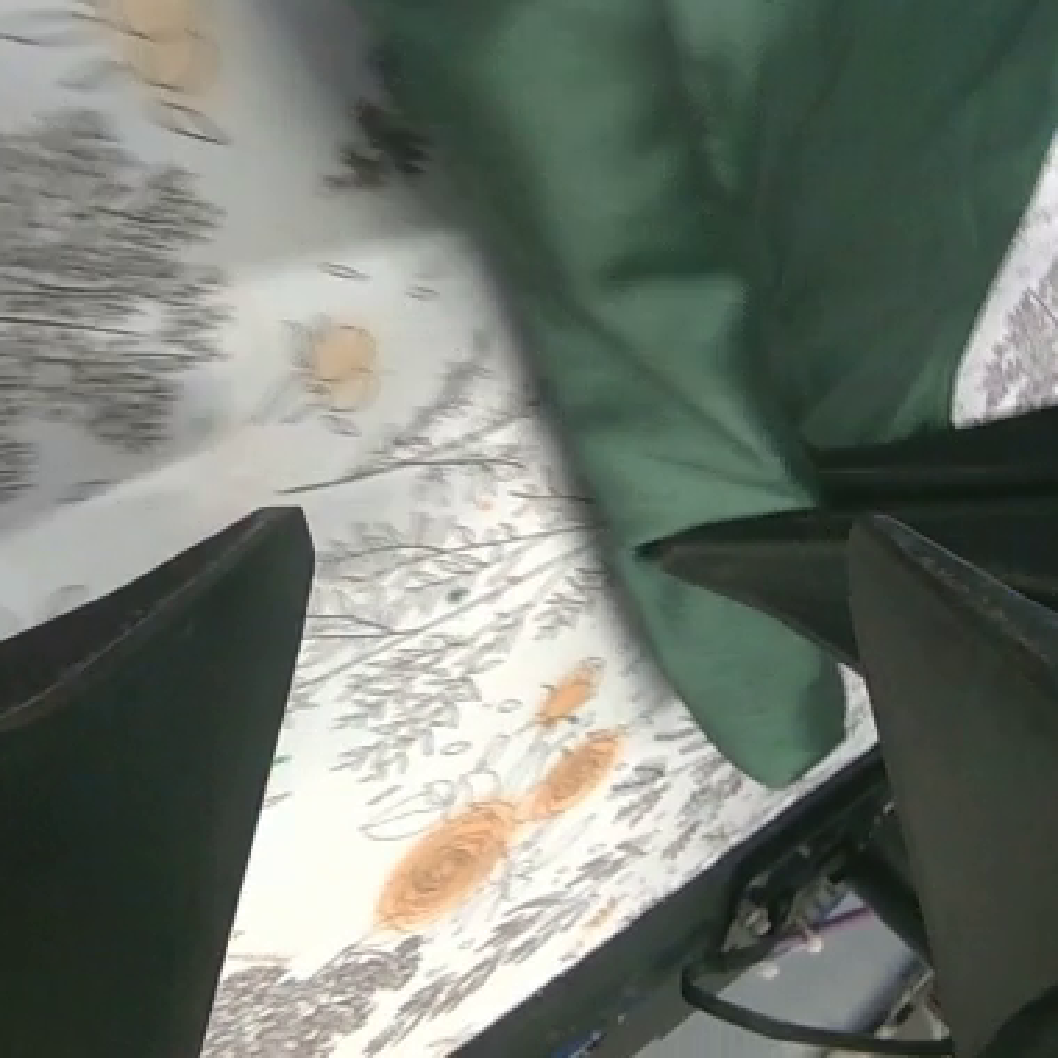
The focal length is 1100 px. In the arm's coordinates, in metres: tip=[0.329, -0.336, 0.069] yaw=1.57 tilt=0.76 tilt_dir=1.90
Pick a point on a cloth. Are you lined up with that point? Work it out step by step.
Cloth: pixel (739, 6)
Going straight down, the gripper lands at: (384, 385)
Error right in the picture ≈ 0.070 m
Error up in the picture ≈ 0.049 m
Picture right, in the arm's axes = (cos(yaw), sin(yaw)) = (cos(1.57), sin(1.57)) = (0.001, 1.000)
Picture up, in the arm's axes = (-sin(yaw), cos(yaw)) = (-1.000, 0.001)
Move = error right × picture right + error up × picture up = 0.070 × (0.001, 1.000) + 0.049 × (-1.000, 0.001) = (-0.049, 0.070) m
New position = tip + move = (0.329, -0.336) + (-0.049, 0.070) = (0.280, -0.266) m
Distance to move = √((-0.049)² + 0.070²) = 0.085 m
Lined up (within 0.02 m)? 0.085 ≥ 0.02, so no
